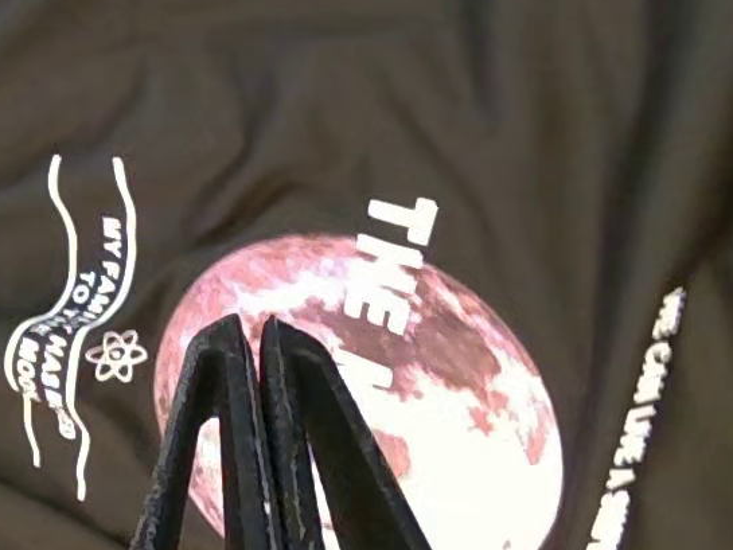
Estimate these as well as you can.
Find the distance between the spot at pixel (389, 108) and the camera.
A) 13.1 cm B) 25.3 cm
B
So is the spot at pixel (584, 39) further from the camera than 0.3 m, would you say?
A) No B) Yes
A
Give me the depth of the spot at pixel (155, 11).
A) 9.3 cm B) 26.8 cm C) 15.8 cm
B
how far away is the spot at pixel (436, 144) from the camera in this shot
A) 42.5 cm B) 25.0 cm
B
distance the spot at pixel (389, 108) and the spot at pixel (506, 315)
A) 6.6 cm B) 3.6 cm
A
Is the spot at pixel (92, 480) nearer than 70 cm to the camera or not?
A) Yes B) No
A
